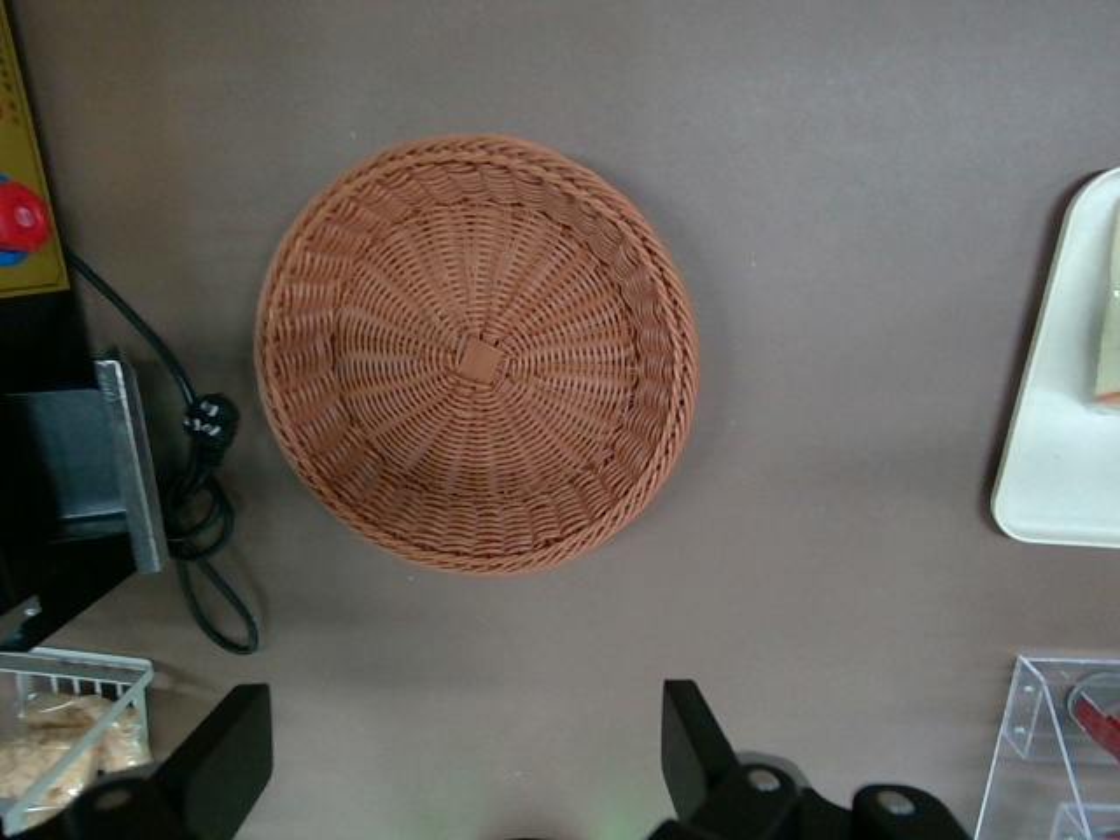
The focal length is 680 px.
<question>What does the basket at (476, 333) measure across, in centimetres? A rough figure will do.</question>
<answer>Roughly 28 centimetres</answer>
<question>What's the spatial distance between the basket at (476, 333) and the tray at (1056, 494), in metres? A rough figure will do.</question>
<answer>Roughly 0.44 metres</answer>
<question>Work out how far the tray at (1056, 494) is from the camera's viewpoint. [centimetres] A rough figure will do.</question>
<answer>Roughly 50 centimetres</answer>
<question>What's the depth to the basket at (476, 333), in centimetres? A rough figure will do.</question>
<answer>Roughly 47 centimetres</answer>
